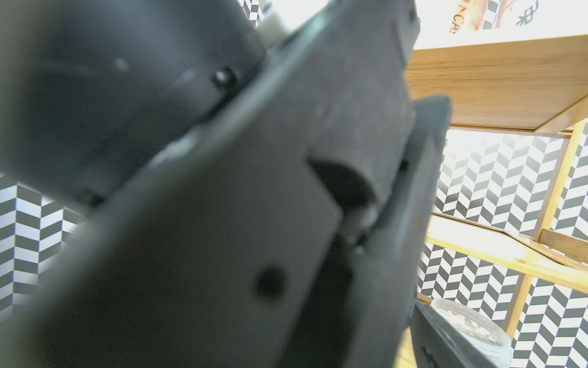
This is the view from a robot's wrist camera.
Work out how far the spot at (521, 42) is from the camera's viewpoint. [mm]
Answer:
About 139 mm.
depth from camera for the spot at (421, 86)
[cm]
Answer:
It's 22.8 cm away.
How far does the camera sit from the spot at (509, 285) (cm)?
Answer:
Roughly 45.6 cm from the viewpoint.
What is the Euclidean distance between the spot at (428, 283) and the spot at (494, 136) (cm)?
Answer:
roughly 36.7 cm
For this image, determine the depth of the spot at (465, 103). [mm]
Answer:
240 mm or so.
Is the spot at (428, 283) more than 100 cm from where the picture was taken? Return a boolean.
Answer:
False
